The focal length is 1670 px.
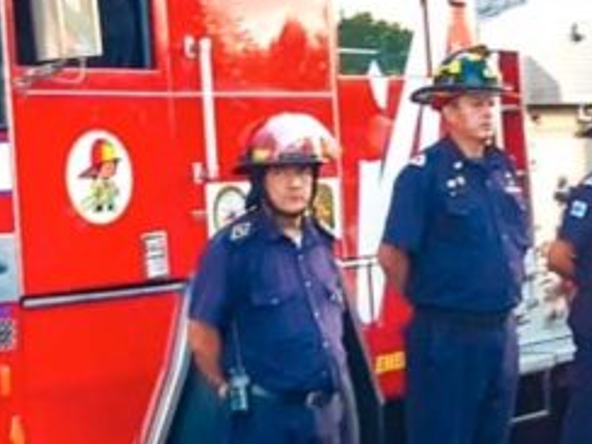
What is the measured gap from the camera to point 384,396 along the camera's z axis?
21.4ft

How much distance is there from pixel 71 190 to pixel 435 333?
1448 mm

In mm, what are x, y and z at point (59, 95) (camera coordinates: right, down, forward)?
(-746, -398, 5239)

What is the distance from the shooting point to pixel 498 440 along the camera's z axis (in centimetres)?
606

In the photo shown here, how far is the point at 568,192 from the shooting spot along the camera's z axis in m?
6.95

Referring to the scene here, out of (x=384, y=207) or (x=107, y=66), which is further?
(x=384, y=207)

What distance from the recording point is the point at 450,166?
596 centimetres

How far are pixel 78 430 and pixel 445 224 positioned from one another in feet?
4.94

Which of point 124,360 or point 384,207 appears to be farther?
point 384,207

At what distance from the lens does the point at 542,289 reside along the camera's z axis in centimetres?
766

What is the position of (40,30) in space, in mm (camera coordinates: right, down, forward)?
(-755, -565, 4890)

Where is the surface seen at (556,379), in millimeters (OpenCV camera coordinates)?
(1325, 800, 8498)

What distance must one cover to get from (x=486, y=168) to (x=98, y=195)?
1.46 meters

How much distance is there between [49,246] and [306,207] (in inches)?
32.0

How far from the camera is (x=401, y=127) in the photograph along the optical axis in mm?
6753

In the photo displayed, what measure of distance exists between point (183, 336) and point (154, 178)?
1.78 ft

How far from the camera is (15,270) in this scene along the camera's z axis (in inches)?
200

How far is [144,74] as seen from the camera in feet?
18.3

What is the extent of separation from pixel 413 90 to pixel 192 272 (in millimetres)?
1515

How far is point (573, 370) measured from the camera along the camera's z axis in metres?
6.83
